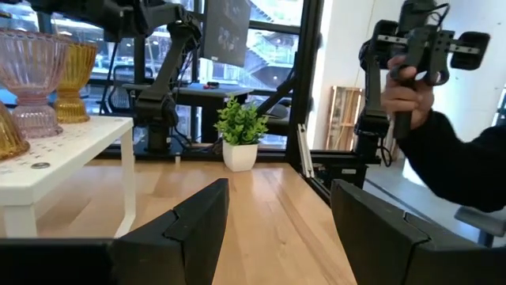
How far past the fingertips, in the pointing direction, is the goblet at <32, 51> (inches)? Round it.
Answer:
5 in.
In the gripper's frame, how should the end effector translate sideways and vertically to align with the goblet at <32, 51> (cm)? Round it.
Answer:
Left: 20 cm / up: 6 cm.
